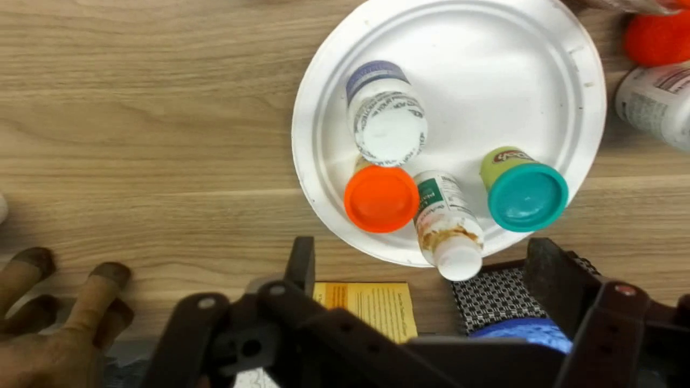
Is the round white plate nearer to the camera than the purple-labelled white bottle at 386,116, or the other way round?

the purple-labelled white bottle

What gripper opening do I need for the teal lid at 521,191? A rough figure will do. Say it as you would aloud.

five centimetres

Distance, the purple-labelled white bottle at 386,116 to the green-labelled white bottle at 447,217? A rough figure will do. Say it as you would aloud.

eight centimetres

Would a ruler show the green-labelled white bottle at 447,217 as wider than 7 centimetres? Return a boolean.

false

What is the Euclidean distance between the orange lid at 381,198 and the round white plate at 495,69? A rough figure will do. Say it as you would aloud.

twelve centimetres

